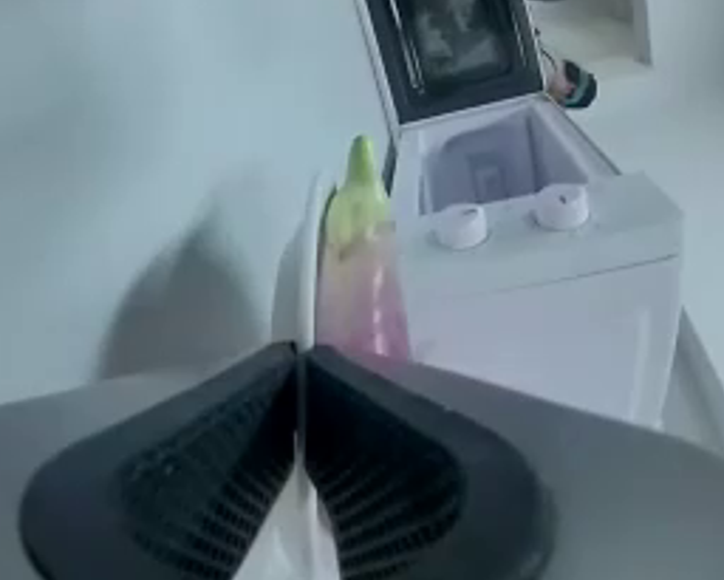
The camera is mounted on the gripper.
What depth does the camera see pixel (292, 374) at? Tell me briefly.
Answer: About 4.5 inches.
Check whether the distance from the camera to pixel (270, 46) is below 5 inches. True or false?
Answer: False.
Compute the depth of pixel (691, 171) in camera coordinates. Tell me briefly.
Answer: 69.1 inches from the camera.
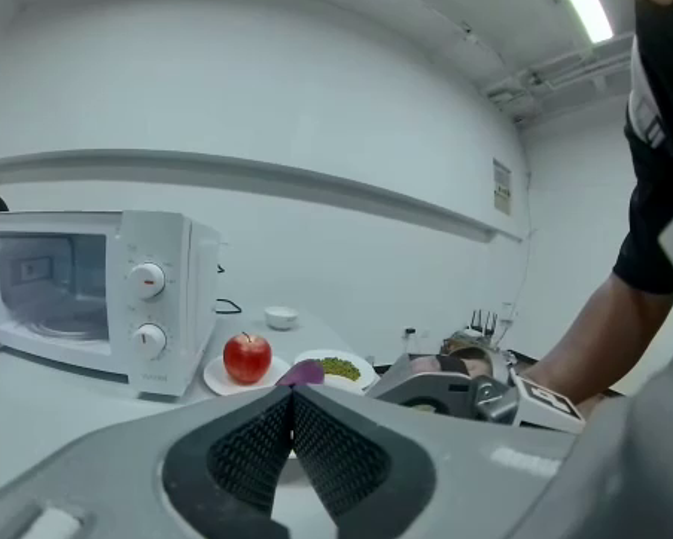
What depth does the camera see pixel (471, 218) at? Tell me briefly.
Answer: About 77.9 inches.
Check whether the distance from the camera to pixel (472, 140) is below 170 inches. True or false?
Answer: True.
Compute the depth of pixel (411, 143) in camera coordinates. Tell me briefly.
Answer: 63.5 inches from the camera.
